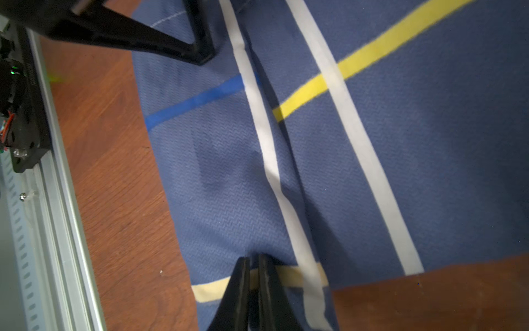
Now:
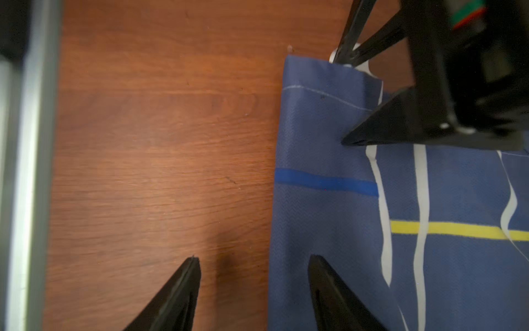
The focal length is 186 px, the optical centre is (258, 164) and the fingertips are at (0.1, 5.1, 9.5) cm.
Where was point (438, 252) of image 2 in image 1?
[372, 93]
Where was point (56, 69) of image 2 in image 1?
[62, 139]
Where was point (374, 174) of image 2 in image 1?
[237, 65]
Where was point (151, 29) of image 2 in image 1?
[83, 83]
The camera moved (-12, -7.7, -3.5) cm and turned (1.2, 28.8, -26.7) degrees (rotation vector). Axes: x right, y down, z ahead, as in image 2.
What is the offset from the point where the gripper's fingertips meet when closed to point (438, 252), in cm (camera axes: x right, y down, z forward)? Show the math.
In image 1: (372, 93)
Lens distortion: small
Corrected for the turn = (372, 93) rotated by (-1.2, -28.8, 26.7) degrees = (284, 138)
Parallax in x = 284 − 438 = -154 px
Pixels from centre = 284 − 258 = 26 px
Depth = (focal length × move right − pixels from centre × move ahead) / parallax = (186 × (-12) − 26 × (-3.5)) / (-154) = (-2232 − (-91)) / (-154) = -2141 / (-154) = 13.9 cm
Right of the camera ≈ 13.6 cm
Down from the camera ≈ 6.2 cm
Offset = (right, down, depth) − fingertips = (13.6, 6.2, 13.9) − (0.1, 5.1, 9.5) = (13.5, 1.1, 4.4) cm
If I closed now, would that point be between the fingertips? no
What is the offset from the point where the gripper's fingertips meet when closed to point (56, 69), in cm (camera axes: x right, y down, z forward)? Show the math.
In image 1: (62, 139)
Lens distortion: small
Corrected for the turn = (62, 139) rotated by (-1.2, -28.8, 26.7) degrees = (-296, -140)
Parallax in x = -296 − 56 = -352 px
Pixels from centre = -296 − 258 = -554 px
Depth = (focal length × move right − pixels from centre × move ahead) / parallax = (186 × (-12) − (-554) × (-3.5)) / (-352) = (-2232 − 1939) / (-352) = -4171 / (-352) = 11.8 cm
Right of the camera ≈ -12.9 cm
Down from the camera ≈ -5.6 cm
Offset = (right, down, depth) − fingertips = (-12.9, -5.6, 11.8) − (0.1, 5.1, 9.5) = (-13.0, -10.7, 2.3) cm
If I closed now, would that point be between the fingertips? no
